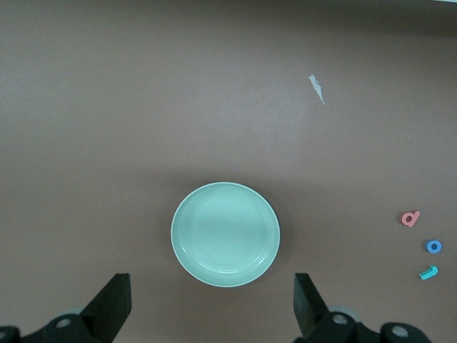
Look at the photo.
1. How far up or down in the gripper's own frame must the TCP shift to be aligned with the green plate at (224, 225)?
64 mm down
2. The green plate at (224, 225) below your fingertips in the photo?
no
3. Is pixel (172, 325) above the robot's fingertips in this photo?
no
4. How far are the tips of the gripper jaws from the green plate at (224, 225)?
356 mm
